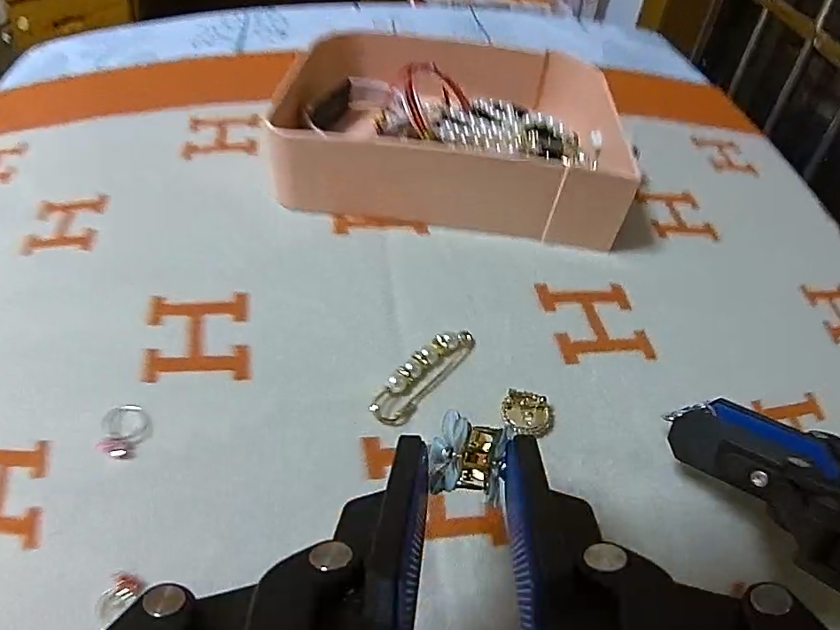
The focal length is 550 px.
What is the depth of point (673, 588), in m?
0.071
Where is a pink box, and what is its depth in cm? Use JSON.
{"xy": [452, 186], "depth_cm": 24.6}
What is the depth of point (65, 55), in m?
0.357
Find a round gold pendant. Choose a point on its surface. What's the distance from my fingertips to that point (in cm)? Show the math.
Where the fingertips would meet: at (455, 459), depth ~ 13.1 cm
Round gold pendant: at (529, 416), depth ~ 20.5 cm
Ahead = object depth - fingertip depth = 20.5 - 13.1 = 7.4 cm
Right of the fingertips ~ 2.8 cm
Down from the fingertips ~ 0.3 cm
Distance = sqrt(ahead**2 + right**2 + down**2) = sqrt(7.4**2 + 2.8**2 + 0.3**2) = 7.9 cm
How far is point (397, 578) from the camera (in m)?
0.077
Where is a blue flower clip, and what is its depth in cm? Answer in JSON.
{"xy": [467, 465], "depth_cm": 13.1}
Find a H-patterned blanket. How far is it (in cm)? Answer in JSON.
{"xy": [248, 257], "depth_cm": 23.9}
